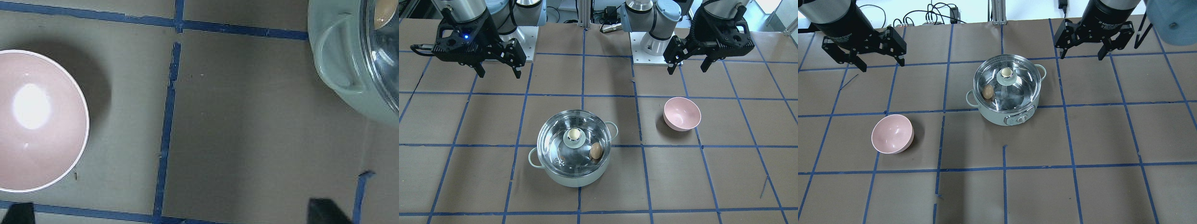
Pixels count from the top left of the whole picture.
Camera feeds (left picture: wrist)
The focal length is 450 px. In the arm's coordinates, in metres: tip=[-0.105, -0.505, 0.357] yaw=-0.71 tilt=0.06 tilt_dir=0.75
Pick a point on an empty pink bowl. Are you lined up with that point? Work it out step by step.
Empty pink bowl: pixel (16, 119)
Where the gripper would land: (144, 85)
Error right in the picture ≈ -0.151 m
Error up in the picture ≈ -0.036 m
Picture right, in the arm's axes = (cos(yaw), sin(yaw)) = (cos(-0.71), sin(-0.71)) = (0.758, -0.652)
Picture up, in the arm's axes = (-sin(yaw), cos(yaw)) = (0.652, 0.758)
Move = error right · picture right + error up · picture up = -0.151 · (0.758, -0.652) + (-0.036) · (0.652, 0.758) = (-0.138, 0.071) m
Target = tip + move = (-0.105, -0.505) + (-0.138, 0.071) = (-0.243, -0.434) m
Distance to move = √((-0.138)² + 0.071²) = 0.155 m
Lined up (within 0.02 m)? 0.155 ≥ 0.02, so no
